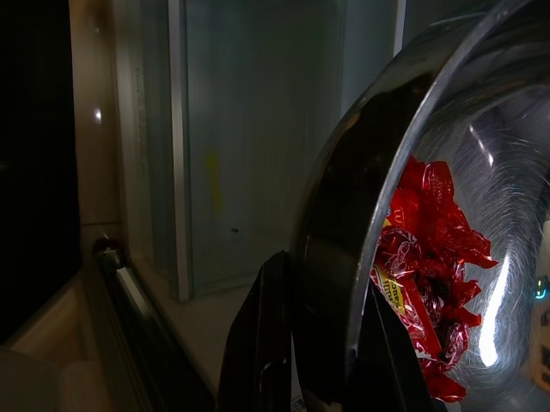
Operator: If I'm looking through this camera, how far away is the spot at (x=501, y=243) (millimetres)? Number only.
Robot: 164
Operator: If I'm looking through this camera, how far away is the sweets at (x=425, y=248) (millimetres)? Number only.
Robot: 128
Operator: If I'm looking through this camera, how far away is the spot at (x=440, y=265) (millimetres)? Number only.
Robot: 130
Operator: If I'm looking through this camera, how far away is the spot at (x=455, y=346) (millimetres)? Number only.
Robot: 139
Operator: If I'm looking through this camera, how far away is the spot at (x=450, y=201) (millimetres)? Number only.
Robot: 128
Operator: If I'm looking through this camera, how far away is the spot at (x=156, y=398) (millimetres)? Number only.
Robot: 272
